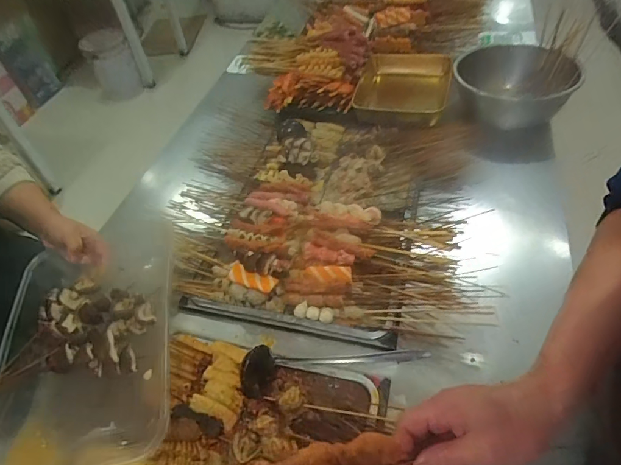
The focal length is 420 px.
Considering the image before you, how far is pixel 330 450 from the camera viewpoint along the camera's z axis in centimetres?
34.2

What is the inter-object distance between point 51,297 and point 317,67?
83.7 centimetres

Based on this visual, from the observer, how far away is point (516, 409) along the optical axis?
0.354m

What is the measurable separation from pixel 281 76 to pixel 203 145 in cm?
36.8

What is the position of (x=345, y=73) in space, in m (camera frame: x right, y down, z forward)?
(0.093, -0.424, 1.126)

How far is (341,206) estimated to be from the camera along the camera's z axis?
91.0cm

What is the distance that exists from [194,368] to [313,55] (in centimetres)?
86.6

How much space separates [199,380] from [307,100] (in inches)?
28.88

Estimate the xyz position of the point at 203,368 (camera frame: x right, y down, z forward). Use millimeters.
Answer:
(-184, 234, 724)

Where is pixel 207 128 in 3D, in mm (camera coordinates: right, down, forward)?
(-264, -266, 1080)

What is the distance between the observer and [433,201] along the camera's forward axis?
91.5 centimetres

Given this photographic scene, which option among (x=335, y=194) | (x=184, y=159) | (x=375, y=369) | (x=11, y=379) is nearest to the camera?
(x=11, y=379)

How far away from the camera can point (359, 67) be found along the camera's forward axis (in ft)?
3.817

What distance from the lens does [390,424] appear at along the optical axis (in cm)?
61.4

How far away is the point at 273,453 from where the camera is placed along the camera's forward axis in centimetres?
59.0

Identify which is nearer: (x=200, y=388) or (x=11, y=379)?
(x=11, y=379)

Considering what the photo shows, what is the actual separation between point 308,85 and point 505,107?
0.493 m

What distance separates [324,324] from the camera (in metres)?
0.748

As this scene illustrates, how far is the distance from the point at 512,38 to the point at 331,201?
0.859m

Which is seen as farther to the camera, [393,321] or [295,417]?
[393,321]

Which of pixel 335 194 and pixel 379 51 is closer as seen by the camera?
pixel 335 194

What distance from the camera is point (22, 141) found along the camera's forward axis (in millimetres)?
2341

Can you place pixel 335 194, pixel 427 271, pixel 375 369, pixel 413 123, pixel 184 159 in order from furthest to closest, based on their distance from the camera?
pixel 184 159
pixel 413 123
pixel 335 194
pixel 427 271
pixel 375 369
